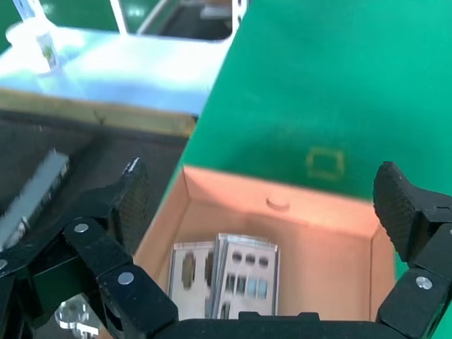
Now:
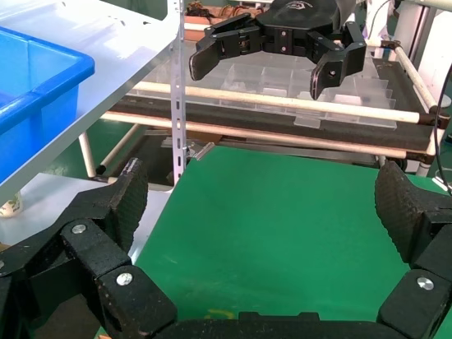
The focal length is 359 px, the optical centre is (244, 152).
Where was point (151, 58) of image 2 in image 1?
out of view
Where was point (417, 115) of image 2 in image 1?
out of view
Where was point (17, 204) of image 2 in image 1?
[53, 58]
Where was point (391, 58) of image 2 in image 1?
out of view
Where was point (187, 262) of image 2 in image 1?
[272, 99]
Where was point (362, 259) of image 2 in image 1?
out of view
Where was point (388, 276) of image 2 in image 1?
out of view
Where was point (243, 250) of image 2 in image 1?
[342, 85]
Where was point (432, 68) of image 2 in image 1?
out of view
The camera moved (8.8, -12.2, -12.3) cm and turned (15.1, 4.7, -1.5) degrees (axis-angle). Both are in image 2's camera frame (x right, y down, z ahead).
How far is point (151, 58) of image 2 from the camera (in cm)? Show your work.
Same point in image 1: out of view, so can't triangulate
Estimated depth ≈ 54.1 cm
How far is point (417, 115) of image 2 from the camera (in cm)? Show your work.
Same point in image 1: out of view, so can't triangulate
Estimated depth ≈ 92.9 cm
